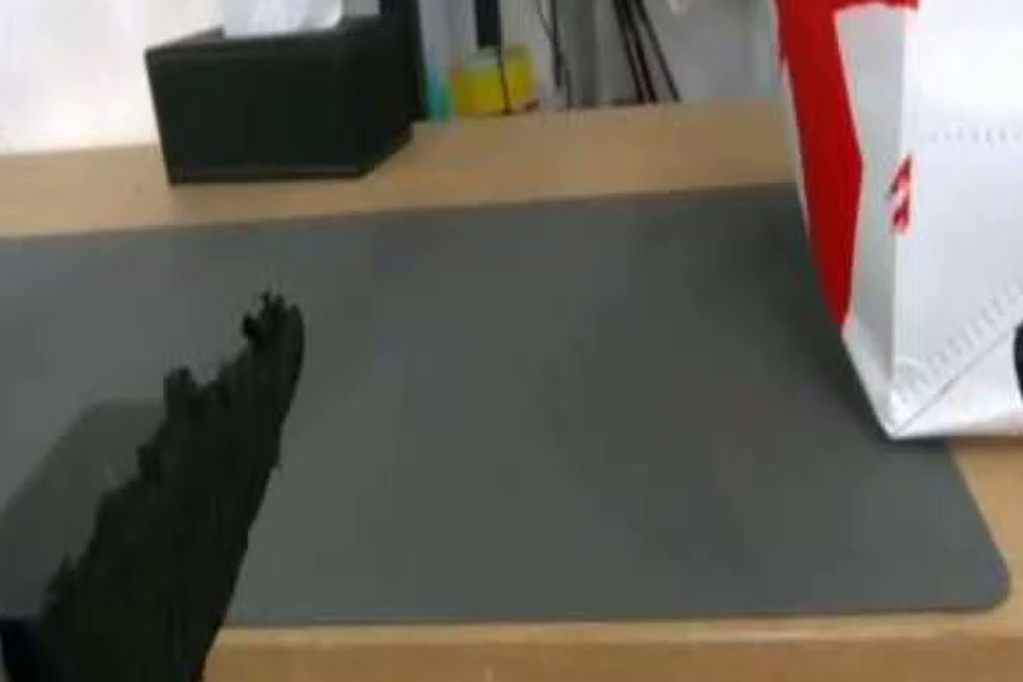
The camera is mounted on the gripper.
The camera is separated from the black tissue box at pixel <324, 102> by 29.5 inches.
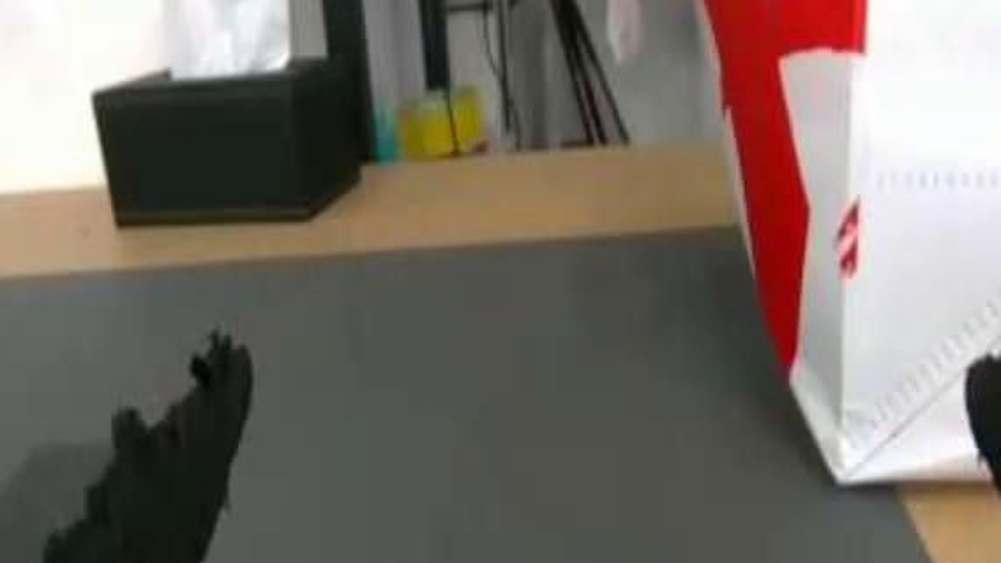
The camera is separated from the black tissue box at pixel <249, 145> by 29.8 inches.
